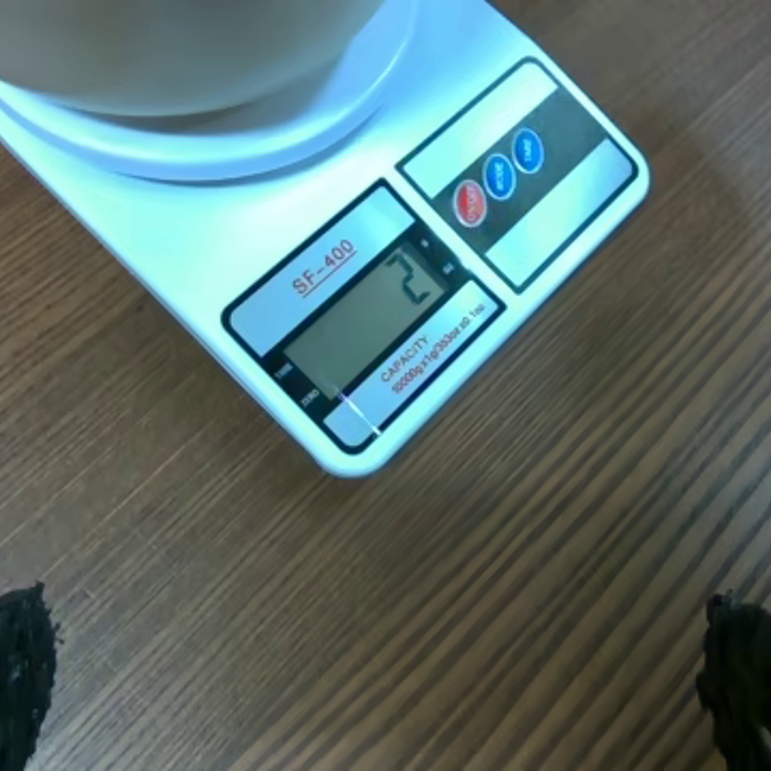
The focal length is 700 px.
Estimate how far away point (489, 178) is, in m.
0.22
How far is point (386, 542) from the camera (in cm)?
20.7
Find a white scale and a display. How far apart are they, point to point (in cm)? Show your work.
White scale: pixel (354, 221), depth ≈ 20.9 cm
Display: pixel (386, 300), depth ≈ 20.7 cm
Difference across the image ≈ 2.6 cm
Depth difference = 20.9 − 20.7 = 0.2 cm
Distance = √(difference across the image² + depth difference²) = √(2.6² + 0.2²) = 2.6 cm
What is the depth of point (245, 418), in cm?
21.2
